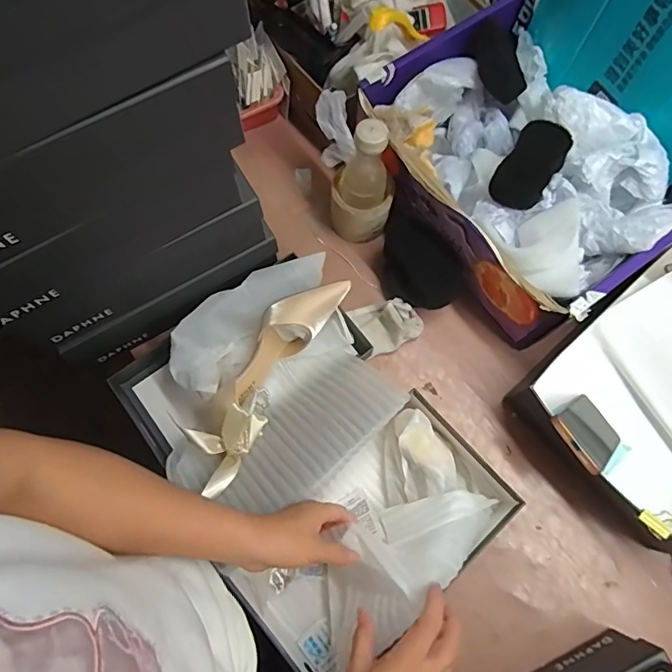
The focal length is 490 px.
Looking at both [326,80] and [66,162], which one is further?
[326,80]

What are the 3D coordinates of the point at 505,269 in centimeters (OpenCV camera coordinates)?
(20.2, -7.9, 58.2)

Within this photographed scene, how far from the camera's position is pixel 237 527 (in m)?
0.44

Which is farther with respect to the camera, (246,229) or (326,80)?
(326,80)

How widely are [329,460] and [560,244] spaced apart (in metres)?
0.36

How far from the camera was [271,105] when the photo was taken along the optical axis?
759mm

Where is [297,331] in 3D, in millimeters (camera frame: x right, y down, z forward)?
(-49, -5, 622)

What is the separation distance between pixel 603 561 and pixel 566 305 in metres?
0.33

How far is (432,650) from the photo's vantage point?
1.442 feet

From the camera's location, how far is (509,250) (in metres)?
0.59

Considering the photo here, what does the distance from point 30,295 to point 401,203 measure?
0.47m

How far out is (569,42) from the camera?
684 millimetres

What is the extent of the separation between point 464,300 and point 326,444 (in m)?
0.29

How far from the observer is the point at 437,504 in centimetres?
53.9

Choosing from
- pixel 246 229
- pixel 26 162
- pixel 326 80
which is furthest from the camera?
pixel 326 80

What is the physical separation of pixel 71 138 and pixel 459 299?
0.51m

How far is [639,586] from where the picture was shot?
0.60 metres

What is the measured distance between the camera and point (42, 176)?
35.4cm

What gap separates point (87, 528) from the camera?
0.38 metres

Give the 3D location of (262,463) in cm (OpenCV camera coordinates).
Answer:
(-8.7, 15.0, 57.7)

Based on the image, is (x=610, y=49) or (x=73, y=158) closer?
(x=73, y=158)

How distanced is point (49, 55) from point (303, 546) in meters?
0.43

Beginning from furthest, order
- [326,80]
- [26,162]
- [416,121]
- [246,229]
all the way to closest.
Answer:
[326,80]
[416,121]
[246,229]
[26,162]
